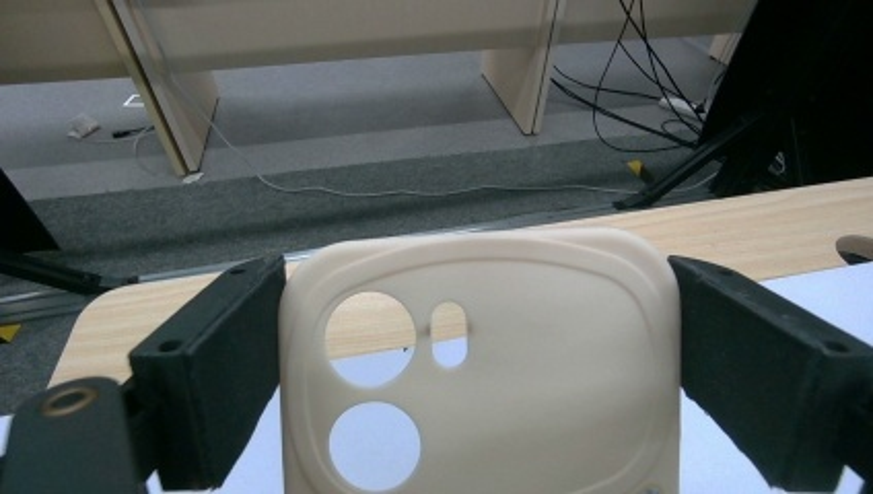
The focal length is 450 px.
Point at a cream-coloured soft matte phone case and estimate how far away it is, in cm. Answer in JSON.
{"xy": [546, 418], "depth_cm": 8.9}
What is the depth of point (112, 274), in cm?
117.1
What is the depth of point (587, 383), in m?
0.089
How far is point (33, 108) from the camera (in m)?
1.769
